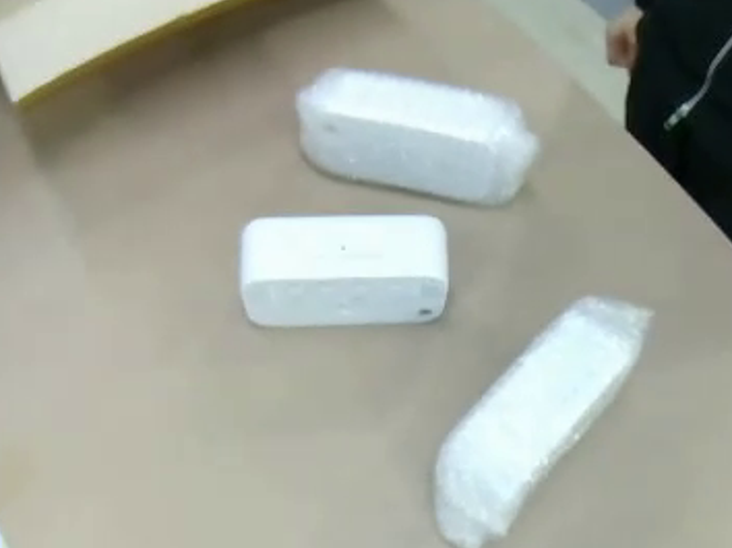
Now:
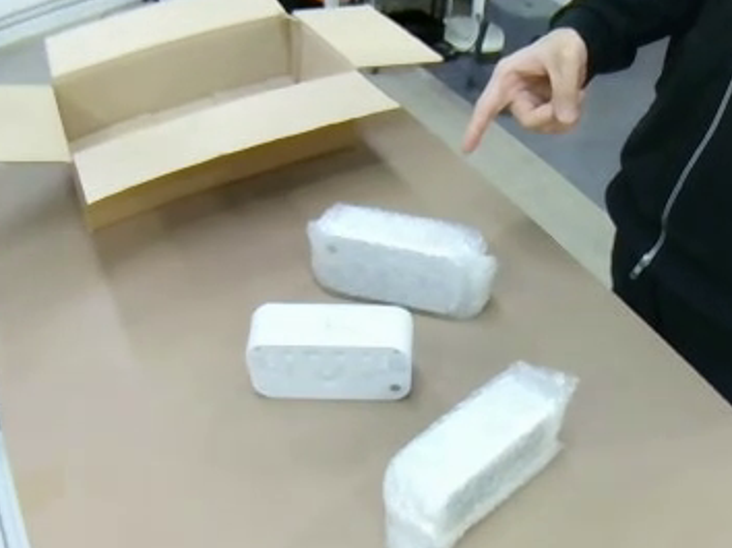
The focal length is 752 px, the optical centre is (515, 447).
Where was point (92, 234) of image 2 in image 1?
[20, 114]
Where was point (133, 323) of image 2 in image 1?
[85, 234]
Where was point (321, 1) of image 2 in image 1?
out of view
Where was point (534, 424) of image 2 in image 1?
[608, 382]
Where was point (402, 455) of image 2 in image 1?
[459, 433]
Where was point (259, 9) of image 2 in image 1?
out of view
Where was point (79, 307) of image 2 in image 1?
[16, 216]
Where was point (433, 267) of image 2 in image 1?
[461, 152]
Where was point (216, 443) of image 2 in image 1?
[211, 393]
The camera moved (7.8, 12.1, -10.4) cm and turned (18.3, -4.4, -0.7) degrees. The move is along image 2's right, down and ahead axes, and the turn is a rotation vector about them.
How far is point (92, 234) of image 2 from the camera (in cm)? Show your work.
Match in image 1: (20, 114)
Lens distortion: too large to triangulate
Estimated depth ≈ 73.5 cm
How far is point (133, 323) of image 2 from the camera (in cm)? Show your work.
Match in image 1: (85, 234)
Lens distortion: too large to triangulate
Estimated depth ≈ 65.9 cm
